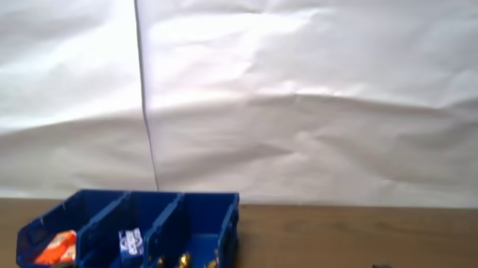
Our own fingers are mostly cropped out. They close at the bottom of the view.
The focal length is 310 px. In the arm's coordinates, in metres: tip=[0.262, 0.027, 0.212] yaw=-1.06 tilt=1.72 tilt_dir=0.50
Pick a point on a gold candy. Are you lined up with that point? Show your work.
Gold candy: at (186, 259)
Spot straight below the gripper: below the picture
Gap right in the picture ≈ -0.082 m
Gap up in the picture ≈ 0.302 m
Picture right, in the arm's axes = (cos(yaw), sin(yaw)) = (cos(-1.06), sin(-1.06)) = (0.489, -0.872)
Picture up, in the arm's axes = (-sin(yaw), cos(yaw)) = (0.872, 0.489)
Move = gap right × picture right + gap up × picture up = -0.082 × (0.489, -0.872) + 0.302 × (0.872, 0.489) = (0.223, 0.219) m
New position = tip + move = (0.262, 0.027) + (0.223, 0.219) = (0.485, 0.246) m
Length of the move = √(0.223² + 0.219²) = 0.313 m
Lined up (within 0.02 m)? 0.313 ≥ 0.02, so no
